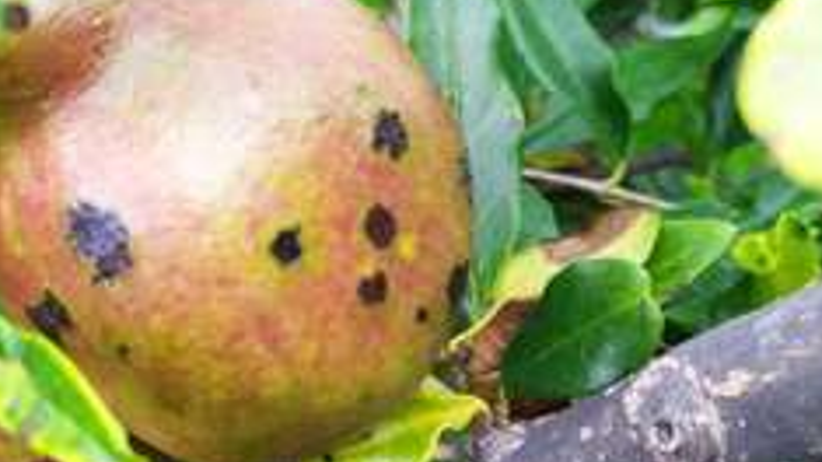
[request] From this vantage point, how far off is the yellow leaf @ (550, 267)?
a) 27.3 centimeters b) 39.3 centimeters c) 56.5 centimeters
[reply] b
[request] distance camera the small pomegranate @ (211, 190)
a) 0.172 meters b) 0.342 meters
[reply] b
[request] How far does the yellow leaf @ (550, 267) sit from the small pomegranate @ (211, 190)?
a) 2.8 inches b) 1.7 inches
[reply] a
